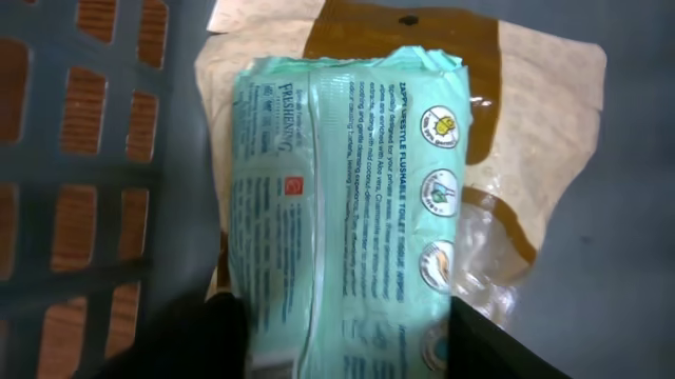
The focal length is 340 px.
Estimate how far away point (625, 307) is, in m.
0.13
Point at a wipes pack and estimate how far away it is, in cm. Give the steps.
Location: (343, 200)
Opposite edges: (229, 212), (460, 212)
Size in the image = 460 - 229 = 231 px
True size: about 5.8 cm
Depth = focal length * true size / size in the image = 340 * 5.8 / 231 = 8.5 cm
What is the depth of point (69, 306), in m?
0.11
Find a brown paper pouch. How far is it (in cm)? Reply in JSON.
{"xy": [517, 117], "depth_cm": 12.0}
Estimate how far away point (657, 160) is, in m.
0.13
